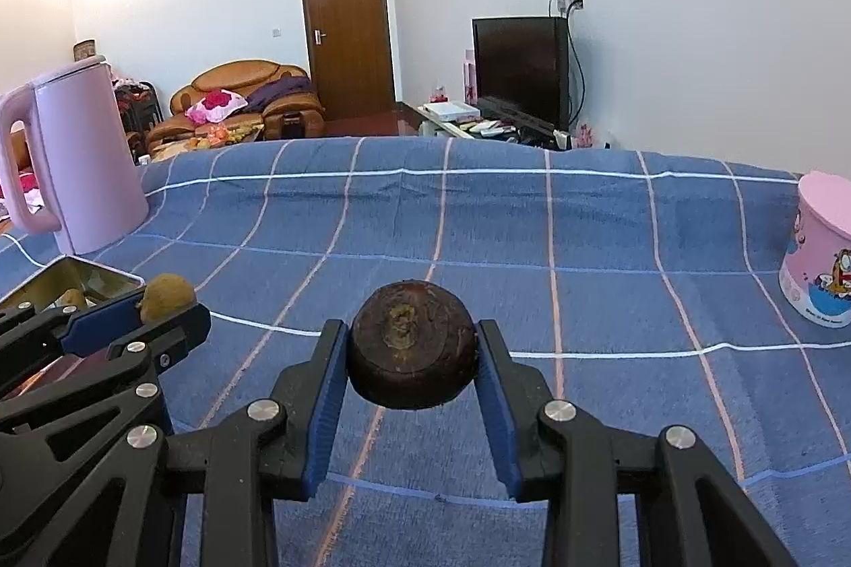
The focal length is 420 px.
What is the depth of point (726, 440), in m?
0.133
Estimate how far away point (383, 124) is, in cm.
397.3
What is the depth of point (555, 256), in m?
0.301
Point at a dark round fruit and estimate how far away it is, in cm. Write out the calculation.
Pixel: (411, 357)
Endpoints: (348, 345), (476, 345)
Size in pixels = 476 − 348 = 128 px
True size ≈ 3.5 cm
Distance = focal length × true size ÷ size in pixels = 420 × 3.5 ÷ 128 = 11.5 cm
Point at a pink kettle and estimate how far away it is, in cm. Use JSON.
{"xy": [82, 163], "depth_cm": 35.0}
